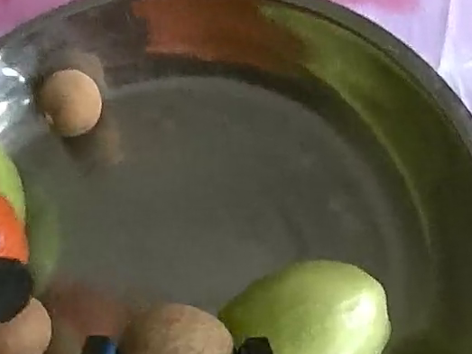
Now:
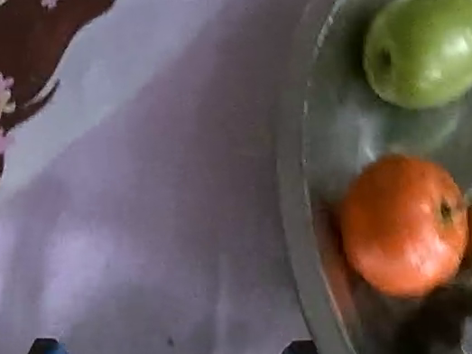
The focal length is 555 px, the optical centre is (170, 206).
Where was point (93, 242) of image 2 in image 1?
out of view
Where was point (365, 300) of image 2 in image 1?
out of view
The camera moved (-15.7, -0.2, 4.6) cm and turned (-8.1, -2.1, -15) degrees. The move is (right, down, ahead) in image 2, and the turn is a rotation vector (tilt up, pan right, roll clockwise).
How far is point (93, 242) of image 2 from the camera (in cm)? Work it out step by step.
Same point in image 1: out of view, so can't triangulate
Depth by eye ~ 17.2 cm
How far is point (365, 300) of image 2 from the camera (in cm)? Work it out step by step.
Same point in image 1: out of view, so can't triangulate
Depth by eye ~ 14.2 cm
